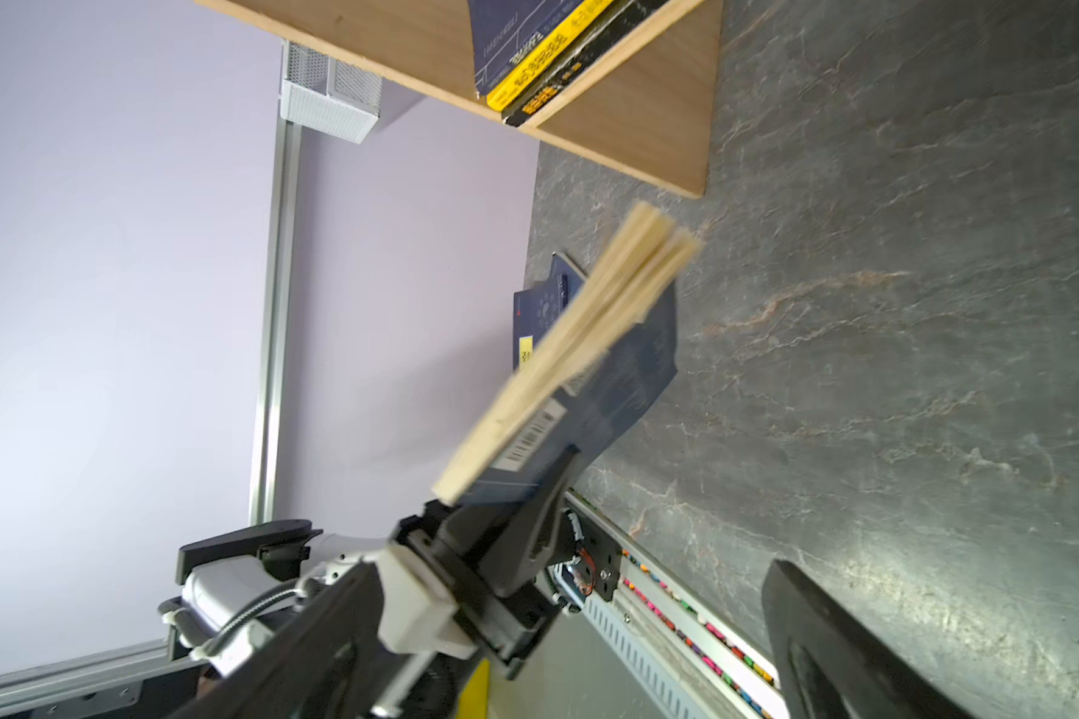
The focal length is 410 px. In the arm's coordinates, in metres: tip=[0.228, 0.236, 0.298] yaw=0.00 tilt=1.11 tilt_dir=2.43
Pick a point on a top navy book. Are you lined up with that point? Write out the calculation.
Top navy book: pixel (509, 24)
Going straight down, the gripper lands at: (956, 480)
Offset right in the picture: about -0.112 m
Offset up in the picture: about 0.254 m
Picture right, in the arm's axes = (cos(yaw), sin(yaw)) = (cos(0.00), sin(0.00)) = (1.000, 0.000)
Picture up, in the arm's axes = (-sin(yaw), cos(yaw)) = (0.000, 1.000)
Move = offset right * picture right + offset up * picture up = -0.112 * (1.000, 0.000) + 0.254 * (0.000, 1.000) = (-0.112, 0.254) m
Target = tip + move = (0.228, 0.236) + (-0.112, 0.254) = (0.116, 0.490) m
Distance to move = sqrt((-0.112)^2 + 0.254^2) = 0.278 m
Lined up (within 0.02 m)? 0.278 >= 0.02, so no
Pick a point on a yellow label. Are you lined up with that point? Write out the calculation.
Yellow label: pixel (509, 95)
Going straight down, the gripper lands at: (956, 480)
Offset right in the picture: about -0.147 m
Offset up in the picture: about 0.241 m
Picture right, in the arm's axes = (cos(yaw), sin(yaw)) = (cos(0.00), sin(0.00)) = (1.000, 0.000)
Picture up, in the arm's axes = (-sin(yaw), cos(yaw)) = (0.000, 1.000)
Move = offset right * picture right + offset up * picture up = -0.147 * (1.000, 0.000) + 0.241 * (0.000, 1.000) = (-0.147, 0.241) m
Target = tip + move = (0.228, 0.236) + (-0.147, 0.241) = (0.081, 0.477) m
Distance to move = sqrt((-0.147)^2 + 0.241^2) = 0.282 m
Lined up (within 0.02 m)? 0.282 >= 0.02, so no
